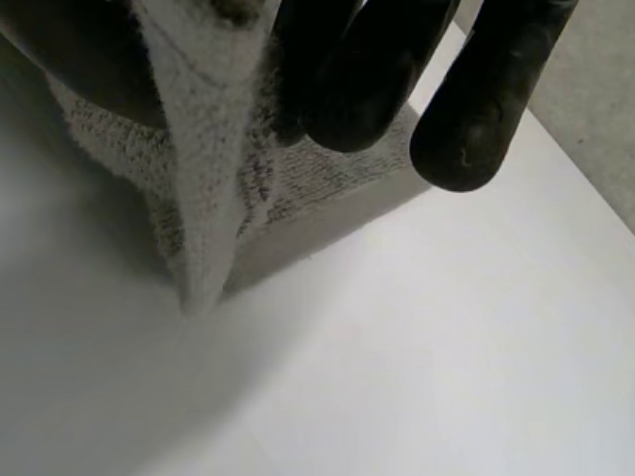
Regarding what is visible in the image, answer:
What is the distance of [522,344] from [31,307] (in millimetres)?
251

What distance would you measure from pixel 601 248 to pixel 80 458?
490mm

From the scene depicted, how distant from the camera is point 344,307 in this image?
25.2 cm

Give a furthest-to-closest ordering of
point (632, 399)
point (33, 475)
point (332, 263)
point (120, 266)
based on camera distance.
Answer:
point (632, 399) → point (332, 263) → point (120, 266) → point (33, 475)

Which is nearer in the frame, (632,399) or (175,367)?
(175,367)

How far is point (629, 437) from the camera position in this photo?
1.188ft

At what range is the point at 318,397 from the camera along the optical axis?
0.714 feet

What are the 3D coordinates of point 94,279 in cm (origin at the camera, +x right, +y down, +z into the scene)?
(-6.8, 1.3, 18.3)

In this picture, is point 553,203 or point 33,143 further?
point 553,203

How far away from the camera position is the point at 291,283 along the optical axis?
0.240m

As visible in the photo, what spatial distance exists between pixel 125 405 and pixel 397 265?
15.8 centimetres

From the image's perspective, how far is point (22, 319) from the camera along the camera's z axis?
163mm

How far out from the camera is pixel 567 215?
0.531 metres

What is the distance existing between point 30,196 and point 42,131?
27 mm

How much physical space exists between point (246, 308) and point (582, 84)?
51.9cm

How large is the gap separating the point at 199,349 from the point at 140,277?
0.097 ft

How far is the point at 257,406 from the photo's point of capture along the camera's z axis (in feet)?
0.652

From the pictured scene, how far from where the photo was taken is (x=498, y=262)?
0.372 metres

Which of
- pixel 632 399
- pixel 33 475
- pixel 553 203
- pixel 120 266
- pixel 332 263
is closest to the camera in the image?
pixel 33 475

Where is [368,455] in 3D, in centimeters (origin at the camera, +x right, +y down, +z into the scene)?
(1.7, 7.5, 22.0)

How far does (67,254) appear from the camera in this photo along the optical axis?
0.181 m

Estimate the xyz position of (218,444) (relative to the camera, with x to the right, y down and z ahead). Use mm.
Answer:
(-29, 60, 183)

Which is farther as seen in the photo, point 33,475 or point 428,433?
point 428,433
